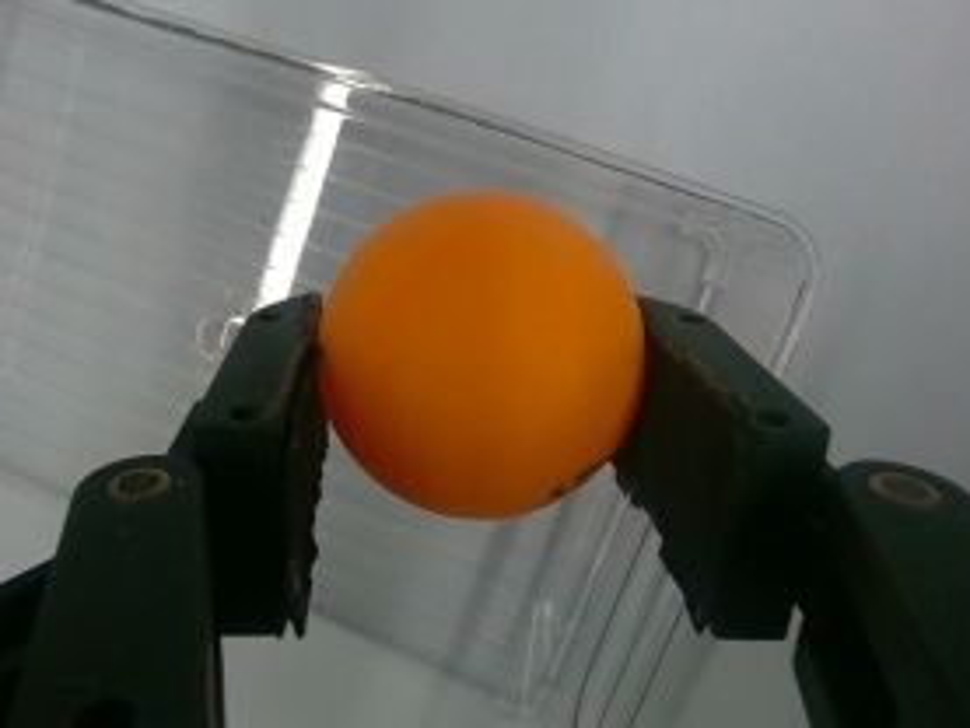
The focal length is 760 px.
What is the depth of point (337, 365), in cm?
8.1
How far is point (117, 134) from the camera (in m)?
0.240
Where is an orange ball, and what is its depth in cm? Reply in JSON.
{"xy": [481, 334], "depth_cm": 7.4}
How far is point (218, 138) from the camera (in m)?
0.232
